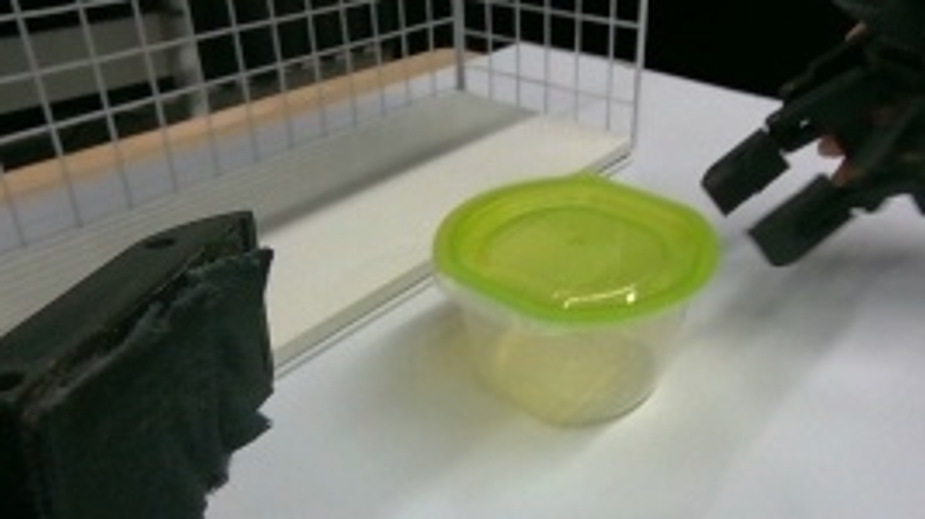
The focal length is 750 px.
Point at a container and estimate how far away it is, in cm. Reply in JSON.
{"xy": [573, 257], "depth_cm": 29.1}
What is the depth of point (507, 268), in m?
0.28
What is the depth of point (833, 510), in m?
0.25
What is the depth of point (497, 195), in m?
0.32
